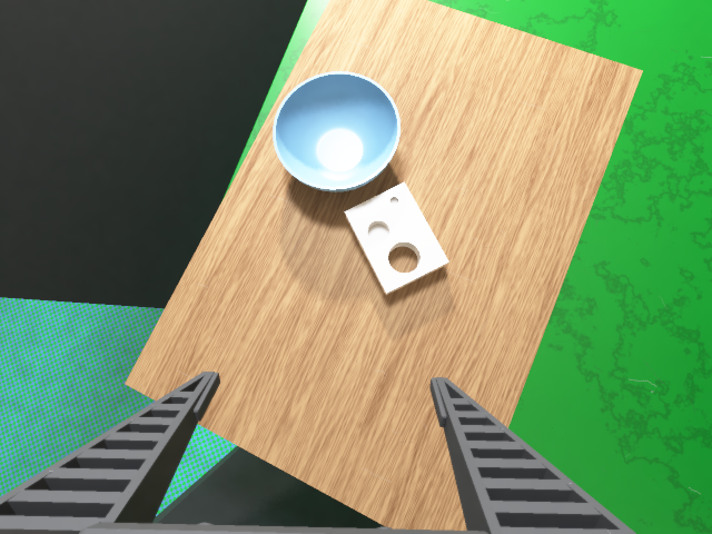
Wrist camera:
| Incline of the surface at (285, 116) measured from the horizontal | 74° |
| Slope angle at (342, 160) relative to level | 0° |
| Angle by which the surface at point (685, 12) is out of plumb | 90° |
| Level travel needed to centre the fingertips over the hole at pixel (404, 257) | 102 mm |
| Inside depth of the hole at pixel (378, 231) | 11 mm |
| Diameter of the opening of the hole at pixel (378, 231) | 23 mm |
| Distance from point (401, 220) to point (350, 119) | 142 mm |
